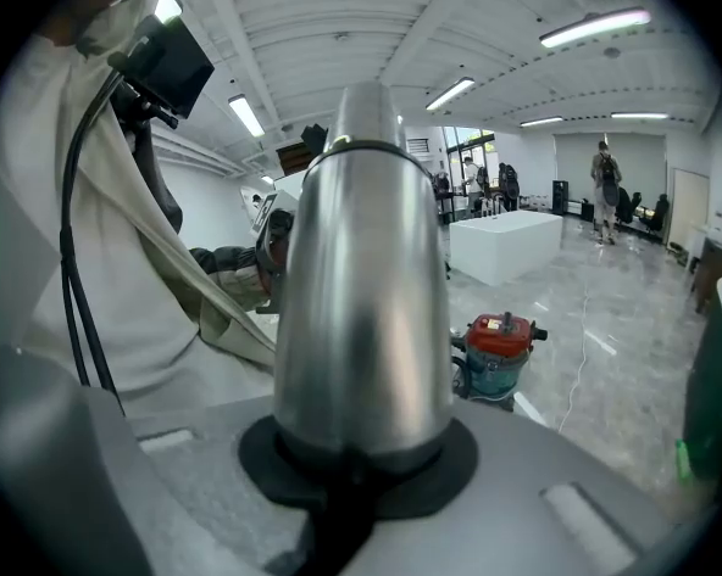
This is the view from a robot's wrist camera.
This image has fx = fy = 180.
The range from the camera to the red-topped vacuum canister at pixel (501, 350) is 624 millimeters.
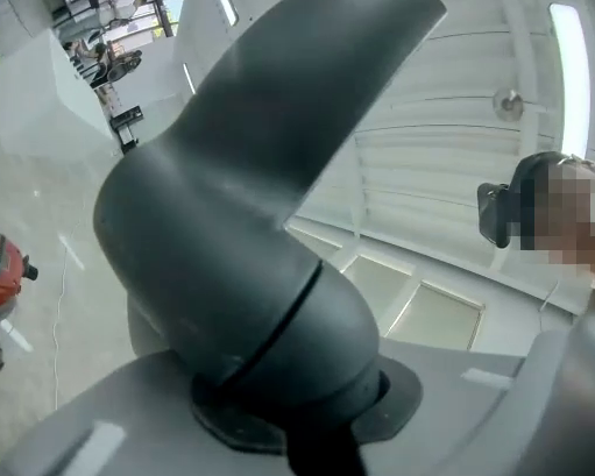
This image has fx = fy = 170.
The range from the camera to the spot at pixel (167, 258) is 65 millimeters.
